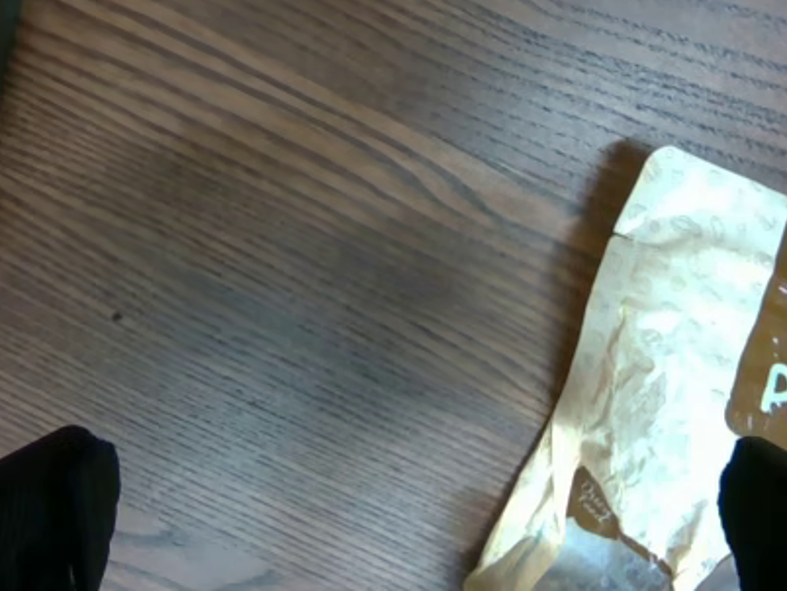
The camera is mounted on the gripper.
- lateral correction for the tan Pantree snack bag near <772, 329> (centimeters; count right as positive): +10
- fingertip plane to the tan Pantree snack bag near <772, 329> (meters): 0.07
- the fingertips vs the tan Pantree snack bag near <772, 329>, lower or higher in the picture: lower
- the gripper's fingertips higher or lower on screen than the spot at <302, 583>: higher
